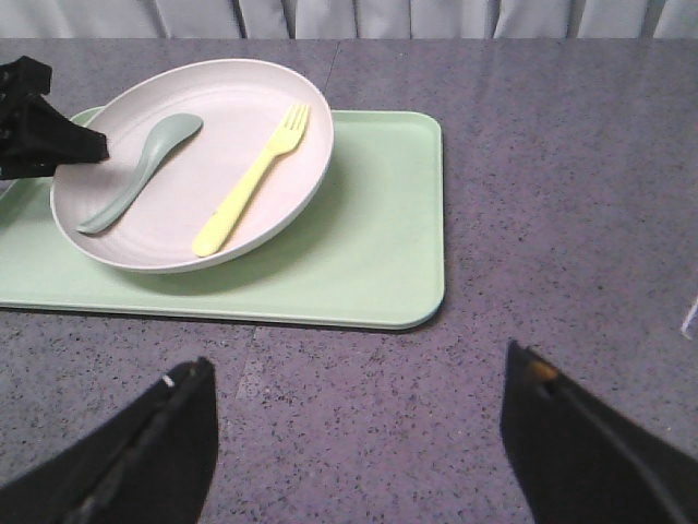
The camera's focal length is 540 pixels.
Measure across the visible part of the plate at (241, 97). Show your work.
Actual size ≈ 22.6 cm
Edge pixels: (53, 216), (331, 118)
Size in the image = √((331 - 53)² + (216 - 118)²) = 295 px
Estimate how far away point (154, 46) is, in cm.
71.5
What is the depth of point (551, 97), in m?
0.570
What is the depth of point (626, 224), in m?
0.425
